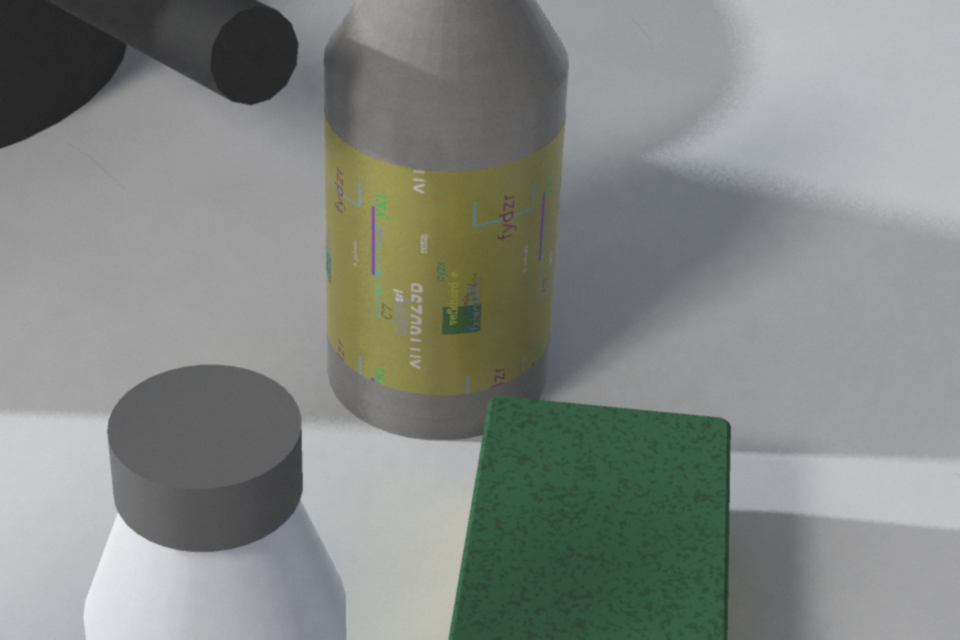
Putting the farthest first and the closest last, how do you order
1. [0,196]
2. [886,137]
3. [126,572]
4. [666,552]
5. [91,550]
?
[886,137] > [0,196] > [91,550] > [666,552] > [126,572]

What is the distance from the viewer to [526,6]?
0.46 metres

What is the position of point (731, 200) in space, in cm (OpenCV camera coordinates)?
(7.6, -3.6, 60.3)

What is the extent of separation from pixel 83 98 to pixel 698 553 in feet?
0.95

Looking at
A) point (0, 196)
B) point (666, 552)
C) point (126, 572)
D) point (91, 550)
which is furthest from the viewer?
point (0, 196)

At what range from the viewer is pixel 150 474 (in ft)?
0.99

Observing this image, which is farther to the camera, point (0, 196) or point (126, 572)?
point (0, 196)

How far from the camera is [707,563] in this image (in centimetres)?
43.0

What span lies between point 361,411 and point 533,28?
0.11 meters

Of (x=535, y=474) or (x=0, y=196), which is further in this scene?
(x=0, y=196)

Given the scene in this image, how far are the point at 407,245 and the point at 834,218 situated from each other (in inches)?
6.85

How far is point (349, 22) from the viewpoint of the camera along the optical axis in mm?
467

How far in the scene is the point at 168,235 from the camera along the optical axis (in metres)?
0.58

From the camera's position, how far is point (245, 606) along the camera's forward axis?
1.033 ft

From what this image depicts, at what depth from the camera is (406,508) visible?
0.49 m

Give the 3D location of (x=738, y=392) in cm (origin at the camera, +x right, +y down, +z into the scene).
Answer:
(6.8, 1.9, 53.0)

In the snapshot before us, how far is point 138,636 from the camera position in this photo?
1.042 ft

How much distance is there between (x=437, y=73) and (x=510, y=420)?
0.08 meters

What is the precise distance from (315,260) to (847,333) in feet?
0.49

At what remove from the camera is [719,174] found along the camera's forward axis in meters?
0.61

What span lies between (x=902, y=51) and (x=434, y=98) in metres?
0.28

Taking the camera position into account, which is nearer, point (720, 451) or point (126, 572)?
point (126, 572)

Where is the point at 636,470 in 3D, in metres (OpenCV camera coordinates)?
(0.035, 0.034, 0.453)
